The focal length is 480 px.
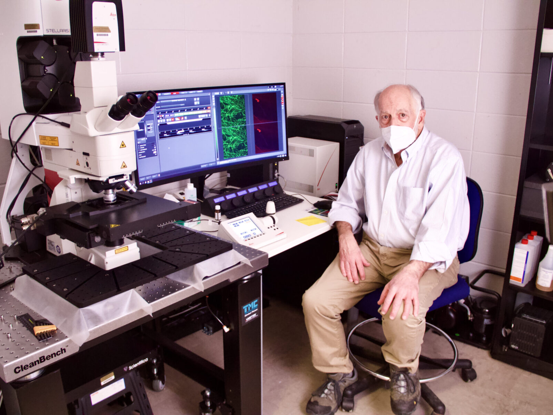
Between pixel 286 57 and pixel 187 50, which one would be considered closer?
pixel 187 50

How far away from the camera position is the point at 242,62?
267cm

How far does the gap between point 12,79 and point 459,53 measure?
196 centimetres

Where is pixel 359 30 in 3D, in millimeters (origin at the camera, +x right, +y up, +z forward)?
(464, 989, 2671)

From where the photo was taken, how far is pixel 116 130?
49.5 inches

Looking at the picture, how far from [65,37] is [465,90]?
184 centimetres

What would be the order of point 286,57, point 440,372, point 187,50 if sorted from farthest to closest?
point 286,57
point 187,50
point 440,372

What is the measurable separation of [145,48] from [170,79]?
19cm

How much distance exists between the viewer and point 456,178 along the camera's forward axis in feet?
6.29

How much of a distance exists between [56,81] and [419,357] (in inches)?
70.2

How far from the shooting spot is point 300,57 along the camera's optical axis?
2.97 metres

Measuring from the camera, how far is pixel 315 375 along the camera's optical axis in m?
2.23

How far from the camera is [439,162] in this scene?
1.93 metres

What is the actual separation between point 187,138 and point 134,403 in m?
1.10

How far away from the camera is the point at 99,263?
1422mm

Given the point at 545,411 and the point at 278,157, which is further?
the point at 278,157

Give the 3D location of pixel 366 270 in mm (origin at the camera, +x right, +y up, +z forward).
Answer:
(393, -274, 2090)

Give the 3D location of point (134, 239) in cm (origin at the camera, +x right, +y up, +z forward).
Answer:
(-49, -11, 165)

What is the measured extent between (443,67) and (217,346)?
6.00ft

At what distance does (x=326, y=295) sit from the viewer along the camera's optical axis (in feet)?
6.52

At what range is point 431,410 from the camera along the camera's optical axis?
1999 mm

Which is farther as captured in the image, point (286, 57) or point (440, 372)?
point (286, 57)

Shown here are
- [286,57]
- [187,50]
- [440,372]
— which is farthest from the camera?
[286,57]
